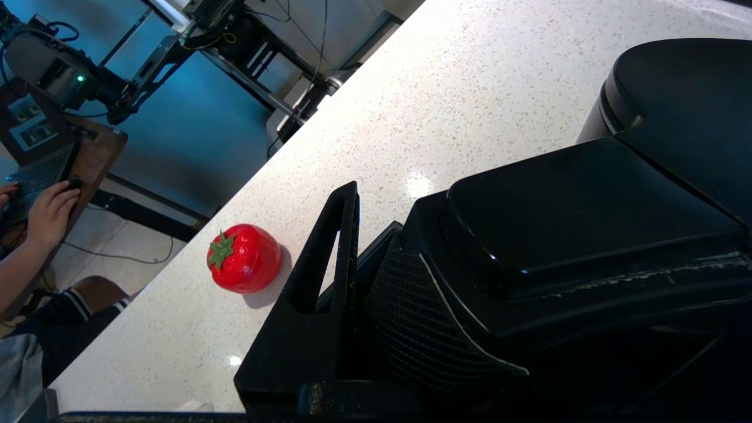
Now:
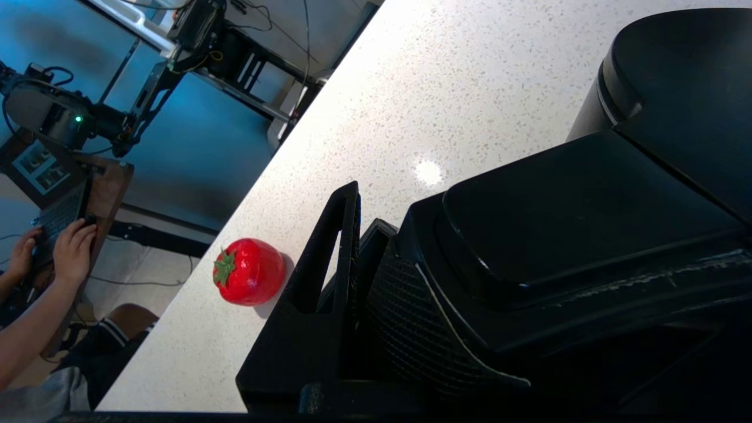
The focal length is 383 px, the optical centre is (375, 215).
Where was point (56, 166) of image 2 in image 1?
[44, 124]
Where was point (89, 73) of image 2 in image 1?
[94, 35]
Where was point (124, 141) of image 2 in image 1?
[121, 109]
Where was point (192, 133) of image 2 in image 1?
[191, 112]
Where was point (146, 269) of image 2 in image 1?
[119, 243]
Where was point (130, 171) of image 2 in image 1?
[123, 140]
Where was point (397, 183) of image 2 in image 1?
[409, 190]
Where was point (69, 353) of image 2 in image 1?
[26, 320]
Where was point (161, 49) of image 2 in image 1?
[173, 22]
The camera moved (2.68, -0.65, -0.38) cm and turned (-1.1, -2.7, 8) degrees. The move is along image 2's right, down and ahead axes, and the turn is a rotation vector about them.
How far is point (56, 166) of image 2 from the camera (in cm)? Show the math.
In image 1: (44, 124)
Lens distortion: small
Without the rotation = (44, 124) rotated by (1.1, 2.7, -8) degrees = (64, 164)
Disparity in x = 64 - 56 = 8 px, too small to triangulate
Depth by eye: about 114.1 cm
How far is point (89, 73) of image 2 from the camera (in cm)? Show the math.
In image 1: (94, 35)
Lens distortion: small
Without the rotation = (94, 35) rotated by (1.1, 2.7, -8) degrees = (97, 71)
Disparity in x = 97 - 89 = 8 px, too small to triangulate
Depth by eye: about 127.0 cm
